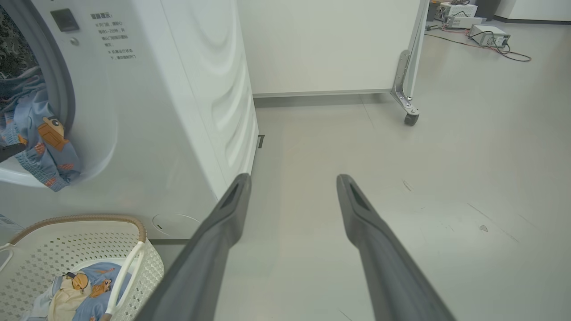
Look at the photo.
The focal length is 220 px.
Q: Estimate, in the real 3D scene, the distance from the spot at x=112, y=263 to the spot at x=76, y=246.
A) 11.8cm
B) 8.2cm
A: B
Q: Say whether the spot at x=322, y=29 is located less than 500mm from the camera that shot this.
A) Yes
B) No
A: B
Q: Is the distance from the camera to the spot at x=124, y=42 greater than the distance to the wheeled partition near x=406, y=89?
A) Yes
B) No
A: B
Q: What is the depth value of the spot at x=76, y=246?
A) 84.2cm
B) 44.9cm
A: B
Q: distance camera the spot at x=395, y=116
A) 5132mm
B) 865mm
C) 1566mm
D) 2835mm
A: B
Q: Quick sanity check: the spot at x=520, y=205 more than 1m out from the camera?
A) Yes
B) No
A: B
